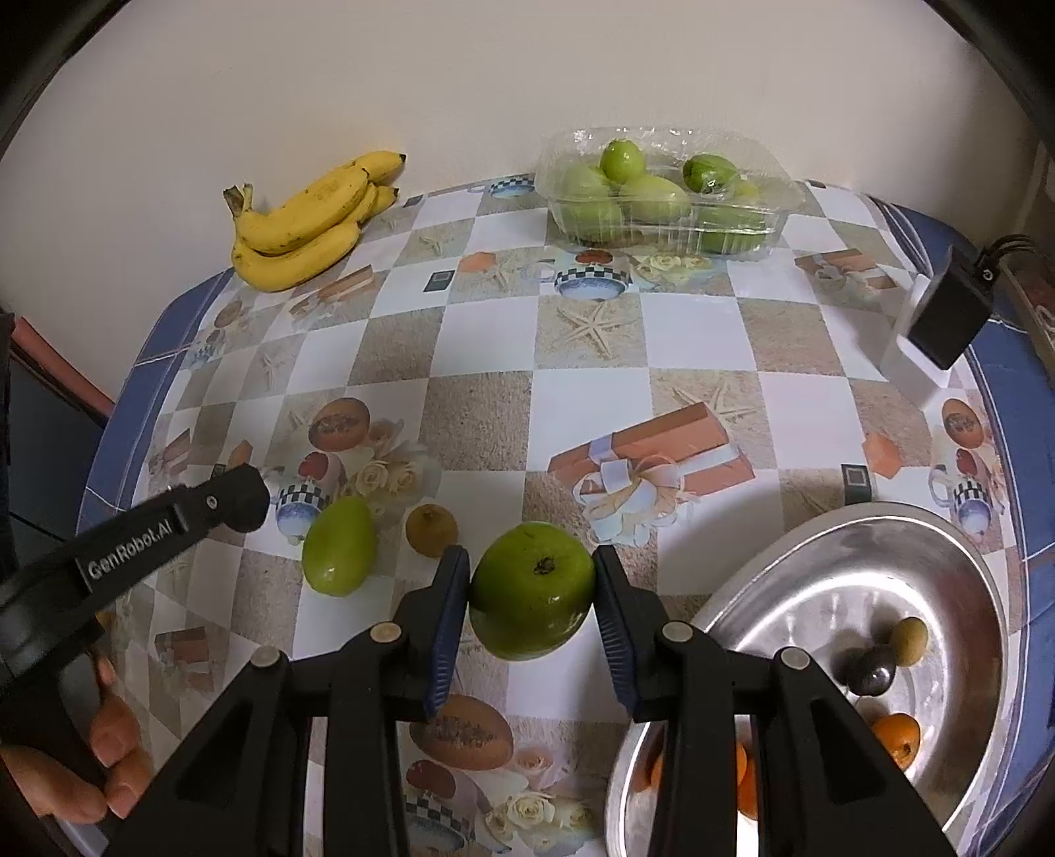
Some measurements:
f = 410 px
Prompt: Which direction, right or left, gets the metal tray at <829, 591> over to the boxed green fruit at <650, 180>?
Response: left

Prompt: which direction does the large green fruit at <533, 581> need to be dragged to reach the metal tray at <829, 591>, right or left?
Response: right

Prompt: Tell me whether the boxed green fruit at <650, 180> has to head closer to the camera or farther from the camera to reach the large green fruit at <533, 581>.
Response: closer

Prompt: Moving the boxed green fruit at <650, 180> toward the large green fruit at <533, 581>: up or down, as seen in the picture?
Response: down

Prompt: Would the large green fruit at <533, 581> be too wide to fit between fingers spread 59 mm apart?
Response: no

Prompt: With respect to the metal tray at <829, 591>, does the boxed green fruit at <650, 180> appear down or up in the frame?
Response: up

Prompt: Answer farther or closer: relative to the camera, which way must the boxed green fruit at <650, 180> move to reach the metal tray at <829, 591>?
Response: closer

